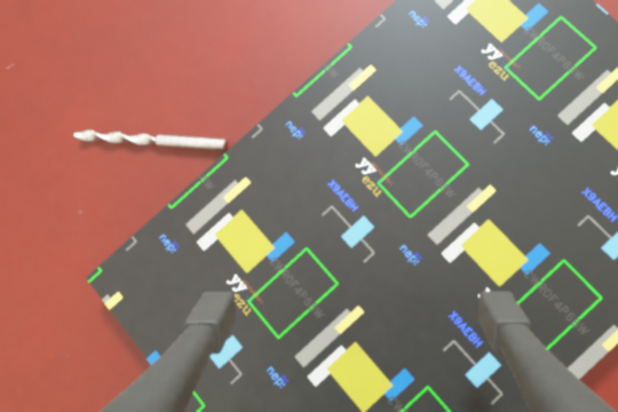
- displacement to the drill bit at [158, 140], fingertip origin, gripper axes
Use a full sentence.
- For the tool tip to get to the drill bit at [158, 140], move it 9 cm left, 4 cm up and 9 cm forward.
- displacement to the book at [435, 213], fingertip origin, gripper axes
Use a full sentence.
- For the tool tip to get to the book at [435, 213], move it 3 cm right, 2 cm up and 5 cm forward.
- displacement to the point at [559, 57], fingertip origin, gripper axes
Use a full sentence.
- For the tool tip to get to the point at [559, 57], move it 9 cm right, 8 cm up and 7 cm forward.
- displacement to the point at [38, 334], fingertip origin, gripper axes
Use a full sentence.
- For the tool tip to get to the point at [38, 334], move it 15 cm left, 5 cm down and 6 cm forward.
